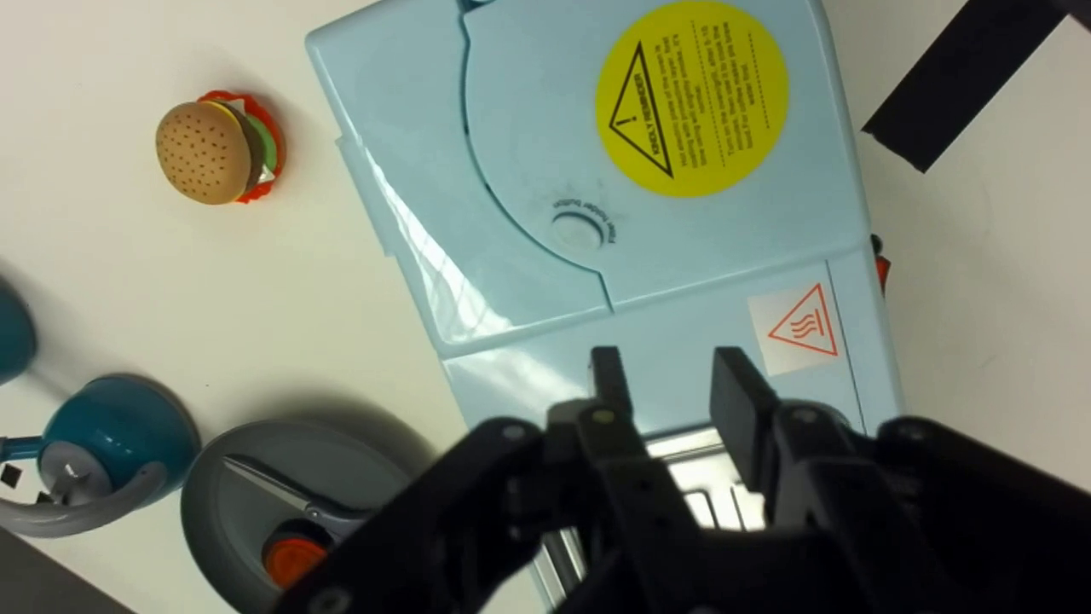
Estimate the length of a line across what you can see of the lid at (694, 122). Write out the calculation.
Actual size ≈ 12.8 cm
Opposite edges: (481, 172), (840, 88)
Size in the image = √((840 − 481)² + (172 − 88)²) = 369 px
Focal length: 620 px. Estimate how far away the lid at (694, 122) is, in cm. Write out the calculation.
Depth = focal length × actual size ÷ size in the image = 620 × 12.8 ÷ 369 = 21.5 cm
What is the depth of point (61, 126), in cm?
49.4
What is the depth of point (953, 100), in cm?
39.2
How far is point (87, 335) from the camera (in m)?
0.57
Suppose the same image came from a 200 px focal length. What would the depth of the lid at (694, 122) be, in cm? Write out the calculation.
Depth = focal length × actual size ÷ size in the image = 200 × 12.8 ÷ 369 = 6.9 cm
